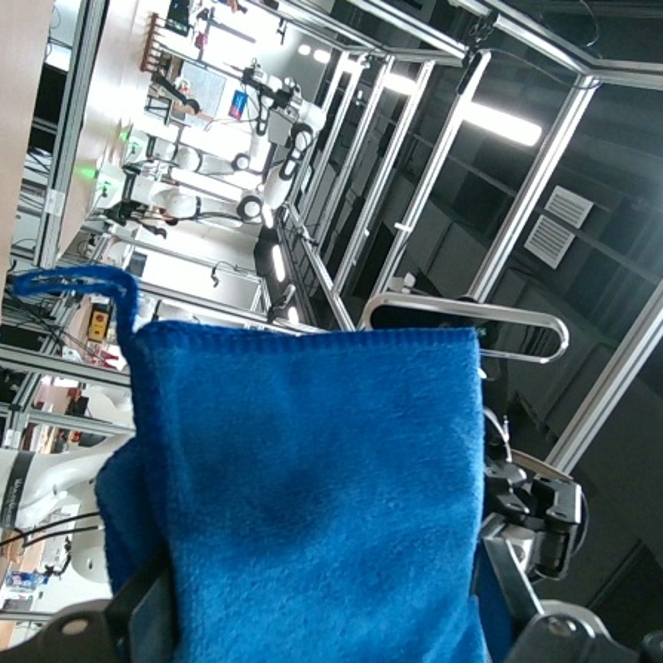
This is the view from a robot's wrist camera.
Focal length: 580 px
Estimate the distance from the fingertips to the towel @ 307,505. 0.031 m
